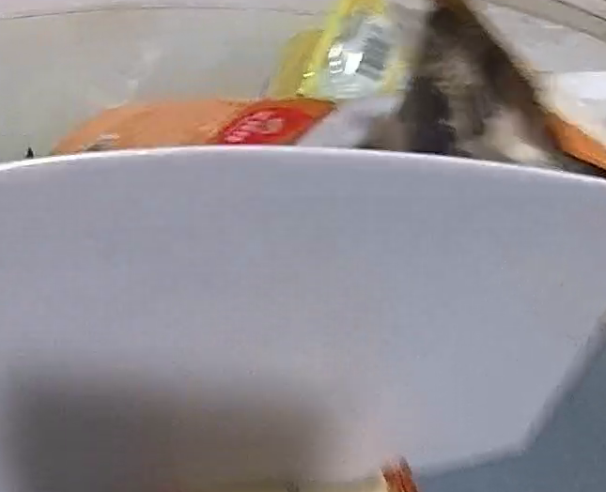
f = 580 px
What is the distance between the camera and the point at [253, 390]? It's 13.4 centimetres away.
The point at [355, 474] and the point at [281, 42]: which is further from the camera? It's the point at [281, 42].
Can you tell how far the point at [324, 272] is from the camera? That's 11.8 centimetres.
How far is the point at [230, 360] from me, looking through this camera? The point at [230, 360] sits about 12.5 centimetres away.
The point at [590, 220] or the point at [356, 143], farther from camera? That's the point at [356, 143].
